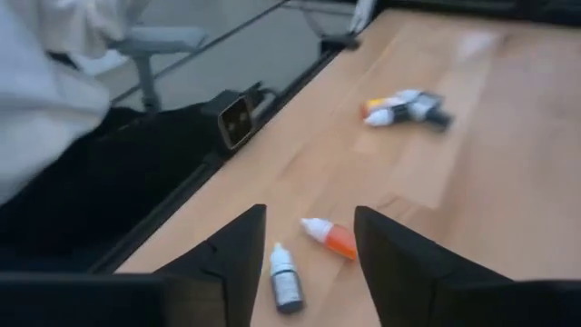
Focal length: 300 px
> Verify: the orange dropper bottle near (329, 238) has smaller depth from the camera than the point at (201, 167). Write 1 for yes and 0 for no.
1
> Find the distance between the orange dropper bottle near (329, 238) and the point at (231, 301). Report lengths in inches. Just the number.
6
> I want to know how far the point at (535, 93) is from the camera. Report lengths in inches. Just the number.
13
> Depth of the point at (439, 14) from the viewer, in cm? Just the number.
51
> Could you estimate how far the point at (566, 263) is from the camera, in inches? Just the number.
8
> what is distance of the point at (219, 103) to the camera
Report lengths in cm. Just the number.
28
